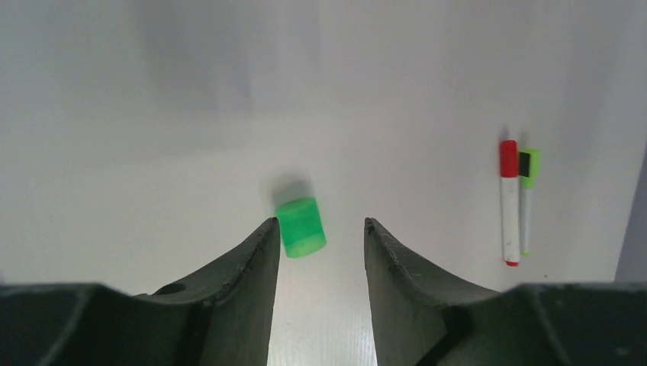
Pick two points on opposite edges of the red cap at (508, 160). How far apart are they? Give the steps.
True size ≈ 3.1 cm
Edge pixels: (508, 140), (509, 177)
Size in pixels = √((509 - 508)² + (177 - 140)²) = 37 px
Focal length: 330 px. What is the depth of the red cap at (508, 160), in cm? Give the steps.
Distance = focal length · true size / size in pixels = 330 · 3.1 / 37 = 27.6 cm
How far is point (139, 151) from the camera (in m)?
0.160
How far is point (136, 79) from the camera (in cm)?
15.3
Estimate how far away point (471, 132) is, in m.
0.255
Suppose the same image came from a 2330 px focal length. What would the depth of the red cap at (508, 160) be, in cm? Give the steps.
Distance = focal length · true size / size in pixels = 2330 · 3.1 / 37 = 195.2 cm
